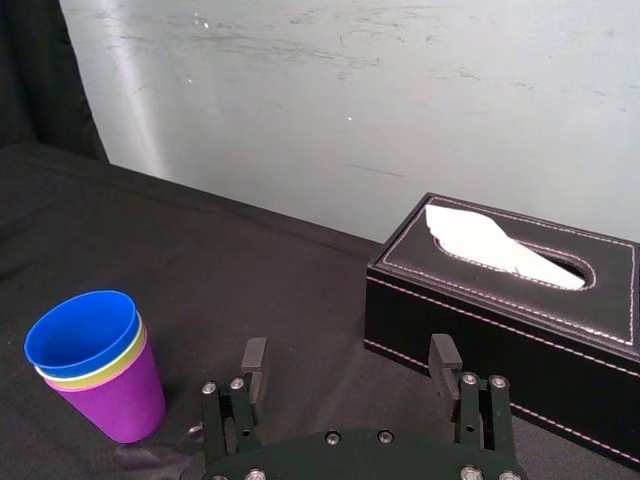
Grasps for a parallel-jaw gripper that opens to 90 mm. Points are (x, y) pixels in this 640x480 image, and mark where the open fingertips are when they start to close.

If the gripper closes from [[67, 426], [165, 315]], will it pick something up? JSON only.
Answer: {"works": true}

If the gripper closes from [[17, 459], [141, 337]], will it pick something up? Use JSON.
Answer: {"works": false, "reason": "finger_hits_object"}

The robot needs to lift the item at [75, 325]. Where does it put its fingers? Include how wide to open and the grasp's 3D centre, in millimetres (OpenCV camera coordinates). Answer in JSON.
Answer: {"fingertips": [[29, 396], [160, 321]], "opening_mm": 85, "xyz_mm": [-149, 73, 260]}

